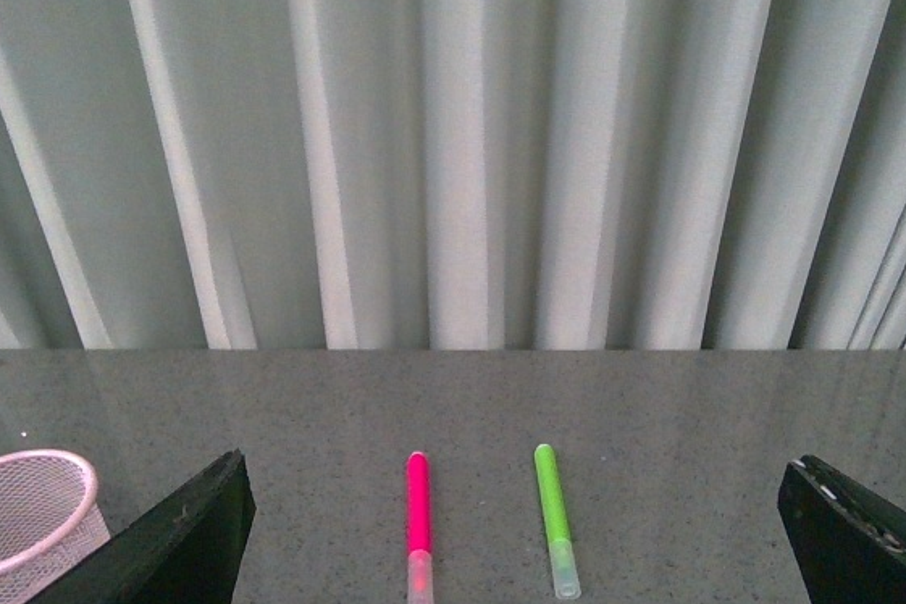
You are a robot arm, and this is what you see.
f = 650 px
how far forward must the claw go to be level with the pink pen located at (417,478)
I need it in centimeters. 27.9 cm.
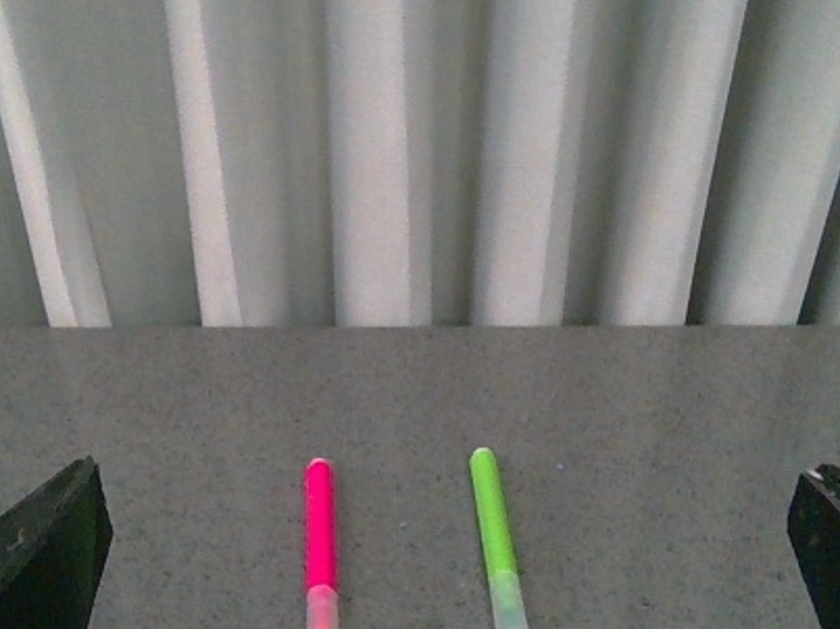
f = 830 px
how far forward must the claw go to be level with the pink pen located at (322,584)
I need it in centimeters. 21.2 cm.
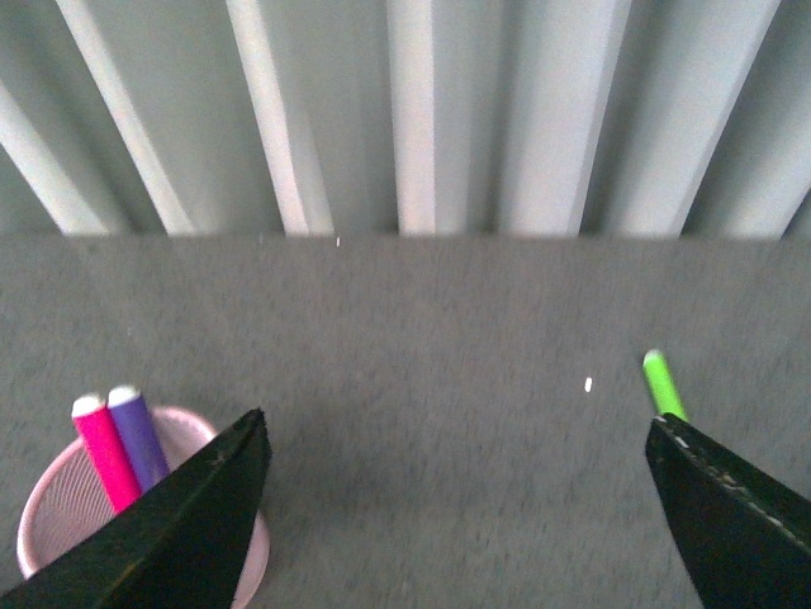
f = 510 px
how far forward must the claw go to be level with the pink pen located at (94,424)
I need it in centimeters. 9.7 cm.
